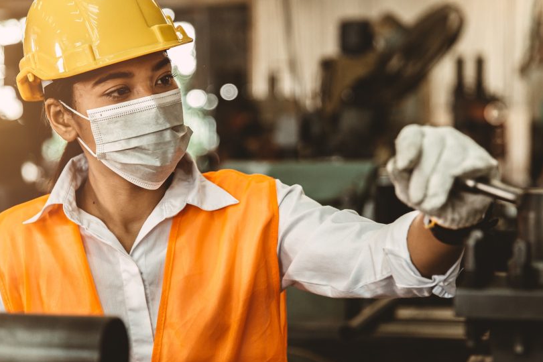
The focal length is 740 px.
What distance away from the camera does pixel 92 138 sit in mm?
1418

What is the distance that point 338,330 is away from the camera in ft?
8.08

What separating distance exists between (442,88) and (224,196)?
827 cm

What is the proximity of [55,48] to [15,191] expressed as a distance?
957mm

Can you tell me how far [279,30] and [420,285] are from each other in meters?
9.40

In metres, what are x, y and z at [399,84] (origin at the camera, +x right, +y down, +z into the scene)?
(0.65, -0.49, 3.76)

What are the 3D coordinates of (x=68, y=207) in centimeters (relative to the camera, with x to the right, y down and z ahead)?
(-39, 5, 143)

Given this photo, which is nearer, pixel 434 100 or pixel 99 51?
pixel 99 51

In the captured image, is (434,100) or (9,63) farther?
(434,100)

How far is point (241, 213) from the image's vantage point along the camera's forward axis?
1.43m

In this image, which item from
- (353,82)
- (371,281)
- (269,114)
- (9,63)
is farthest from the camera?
(269,114)

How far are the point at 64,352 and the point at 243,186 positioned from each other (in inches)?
28.8

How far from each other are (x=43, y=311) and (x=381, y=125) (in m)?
3.03

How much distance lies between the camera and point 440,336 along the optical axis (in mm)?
2472

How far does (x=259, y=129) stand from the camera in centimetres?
585

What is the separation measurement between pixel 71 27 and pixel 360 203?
1.26 meters

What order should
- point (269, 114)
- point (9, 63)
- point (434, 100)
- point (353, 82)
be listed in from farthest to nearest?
1. point (434, 100)
2. point (269, 114)
3. point (353, 82)
4. point (9, 63)

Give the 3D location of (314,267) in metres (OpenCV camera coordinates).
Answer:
(0.08, 0.16, 1.39)

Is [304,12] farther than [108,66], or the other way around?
[304,12]

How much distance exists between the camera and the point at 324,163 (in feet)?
8.48

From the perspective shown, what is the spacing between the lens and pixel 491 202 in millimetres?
1005

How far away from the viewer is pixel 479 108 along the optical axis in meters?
5.18

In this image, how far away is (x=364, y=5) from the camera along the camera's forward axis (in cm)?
988
